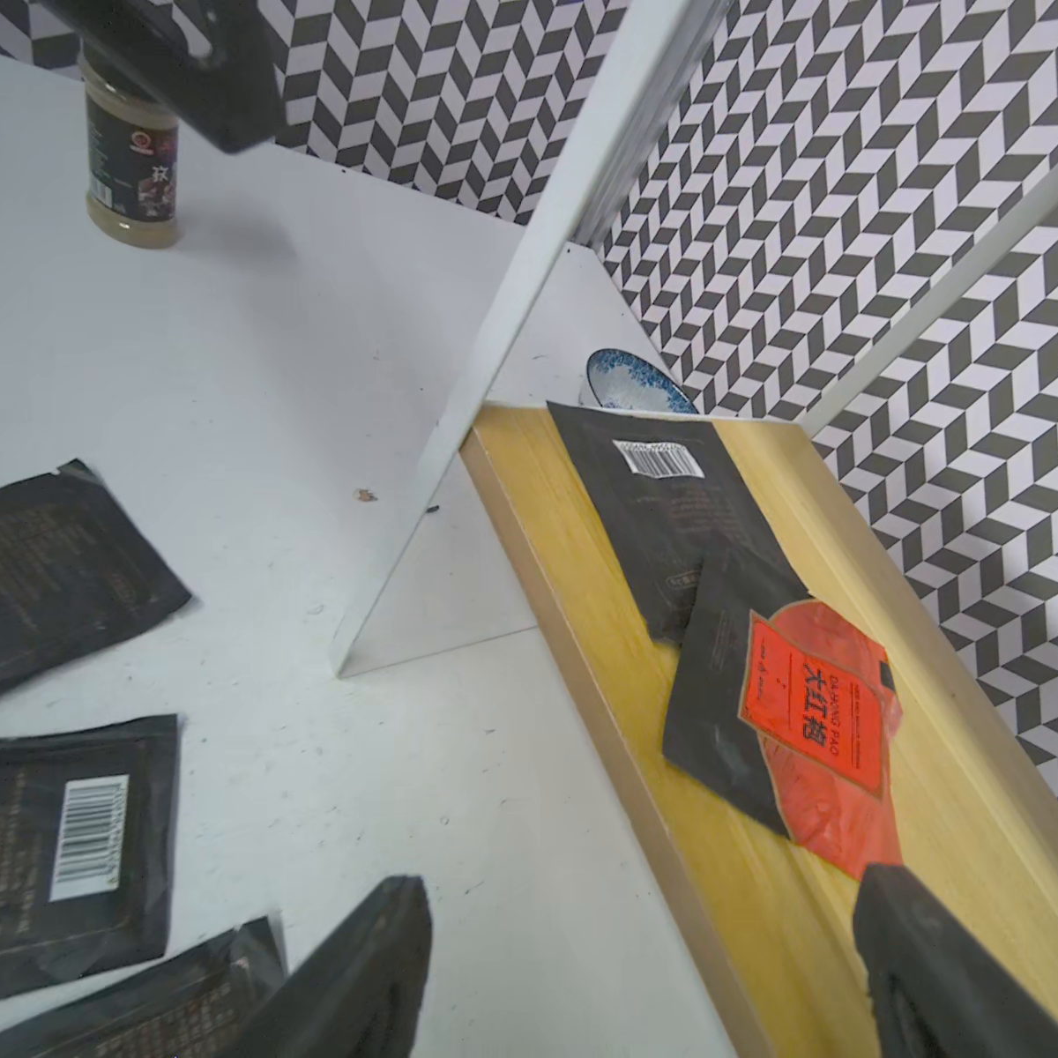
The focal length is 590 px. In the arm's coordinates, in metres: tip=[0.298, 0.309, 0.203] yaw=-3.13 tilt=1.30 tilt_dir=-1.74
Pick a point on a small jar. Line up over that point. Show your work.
Small jar: pixel (131, 126)
Going straight down, the gripper lands at: (327, 1045)
Offset right in the picture ≈ -0.225 m
Offset up in the picture ≈ 0.321 m
Picture right, in the arm's axes = (cos(yaw), sin(yaw)) = (cos(-3.13), sin(-3.13)) = (-1.000, -0.012)
Picture up, in the arm's axes = (-sin(yaw), cos(yaw)) = (0.012, -1.000)
Move = offset right × picture right + offset up × picture up = -0.225 × (-1.000, -0.012) + 0.321 × (0.012, -1.000) = (0.229, -0.318) m
New position = tip + move = (0.298, 0.309) + (0.229, -0.318) = (0.527, -0.009) m
Distance to move = √(0.229² + (-0.318)²) = 0.392 m
Lined up already (within 0.02 m)? 0.392 ≥ 0.02, so no
